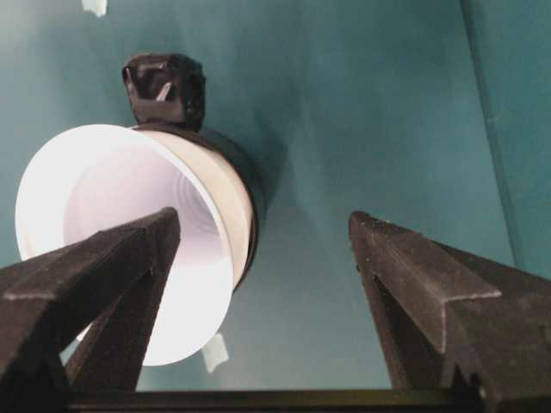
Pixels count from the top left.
<question>Quick one: depth of point (239, 387)? Give it in centimeters.</question>
<answer>28.1 centimeters</answer>
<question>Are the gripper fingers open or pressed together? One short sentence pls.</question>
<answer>The gripper fingers are open, with a gap between them.</answer>
<question>Of the spot at (167, 89) and point (206, 274), which sits deeper in the scene?</question>
<answer>point (206, 274)</answer>
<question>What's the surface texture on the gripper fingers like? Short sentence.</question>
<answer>The dark gripper fingers have fine ridges or layer lines on them.</answer>
<question>Let me know the depth of point (296, 225). Give it in centimeters.</question>
<answer>26.6 centimeters</answer>
<question>Point (308, 118): less than 50 centimeters from camera?</question>
<answer>yep</answer>
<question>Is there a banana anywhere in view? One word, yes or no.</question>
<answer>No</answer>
